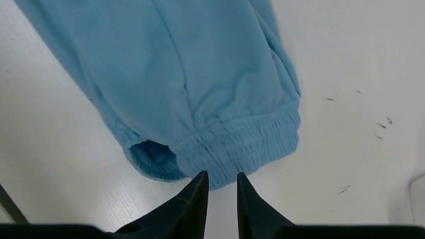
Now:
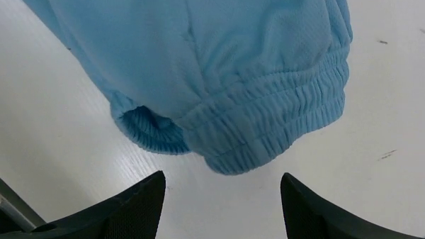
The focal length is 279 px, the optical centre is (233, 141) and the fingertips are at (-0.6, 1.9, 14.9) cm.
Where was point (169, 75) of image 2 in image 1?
[168, 116]
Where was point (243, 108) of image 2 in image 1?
[221, 139]
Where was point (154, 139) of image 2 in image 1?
[152, 169]
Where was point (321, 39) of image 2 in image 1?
[275, 94]
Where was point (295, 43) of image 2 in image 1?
[257, 96]
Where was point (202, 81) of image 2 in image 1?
[191, 120]
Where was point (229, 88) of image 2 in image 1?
[211, 125]
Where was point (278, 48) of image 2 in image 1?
[245, 99]
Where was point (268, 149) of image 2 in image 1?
[239, 170]
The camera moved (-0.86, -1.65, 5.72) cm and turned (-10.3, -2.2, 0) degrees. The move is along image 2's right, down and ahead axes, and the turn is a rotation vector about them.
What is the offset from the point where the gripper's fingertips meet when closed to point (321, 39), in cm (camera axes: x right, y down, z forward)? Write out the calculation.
In image 1: (275, 94)
Lens distortion: small
Corrected for the turn = (275, 94) rotated by (10.3, 2.2, 0) degrees = (288, 40)
Parallax in x = 288 - 321 = -33 px
Pixels from centre = 288 - 233 = 55 px
Depth = (focal length × move right - pixels from centre × move ahead) / parallax = (279 × (-0.86) - 55 × 5.72) / (-33) = (-239.94 - 314.6) / (-33) = -554.54 / (-33) = 16.8 cm
Right of the camera = (x - centre x) × depth / focal length = (321 - 233) × 16.8 / 279 = 5.3 cm
Down from the camera = (y - centre y) × depth / focal length = (39 - 141) × 16.8 / 279 = -6.1 cm
From the fingertips = (right, down, depth) - fingertips = (5.3, -6.1, 16.8) - (-0.6, 1.9, 14.9) = (5.9, -8.0, 1.9) cm
If I closed now, would that point be between the fingertips? no
